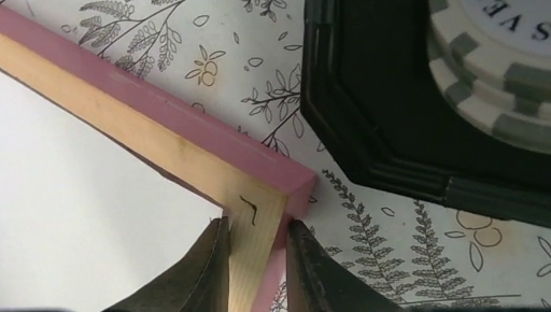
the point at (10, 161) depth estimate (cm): 24.1
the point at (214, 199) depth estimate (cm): 14.9
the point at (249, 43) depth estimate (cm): 14.4
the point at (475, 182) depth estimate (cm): 7.1
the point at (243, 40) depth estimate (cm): 14.5
